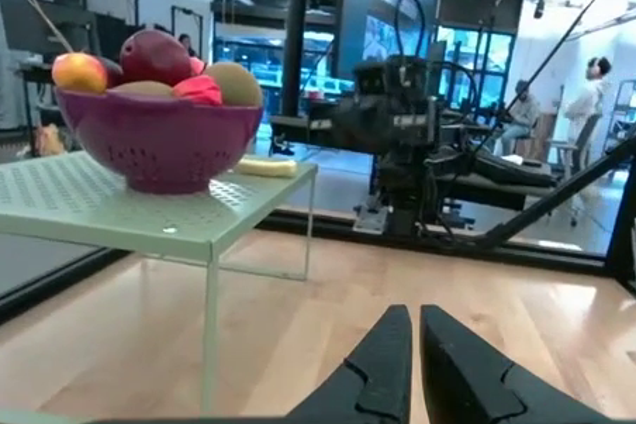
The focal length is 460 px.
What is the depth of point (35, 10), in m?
3.463
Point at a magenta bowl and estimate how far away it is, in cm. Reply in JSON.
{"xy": [170, 142], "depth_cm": 30.6}
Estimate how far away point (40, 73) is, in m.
3.798
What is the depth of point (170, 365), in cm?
39.2
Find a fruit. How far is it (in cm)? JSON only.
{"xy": [155, 59], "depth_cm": 32.3}
